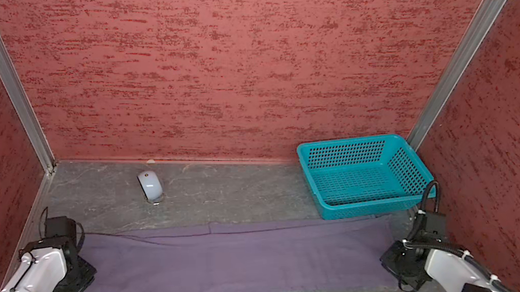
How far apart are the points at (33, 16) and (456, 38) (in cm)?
106.7
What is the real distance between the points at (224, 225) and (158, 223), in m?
0.196
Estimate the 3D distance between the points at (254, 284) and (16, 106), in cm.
84.4
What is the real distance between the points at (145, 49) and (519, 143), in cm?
89.9
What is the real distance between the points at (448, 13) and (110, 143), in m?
1.006
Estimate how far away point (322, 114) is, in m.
1.116
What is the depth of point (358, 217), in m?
1.083
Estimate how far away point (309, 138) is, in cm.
119.3
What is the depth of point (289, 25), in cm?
90.5
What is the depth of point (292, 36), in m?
0.924
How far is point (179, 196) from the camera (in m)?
1.153
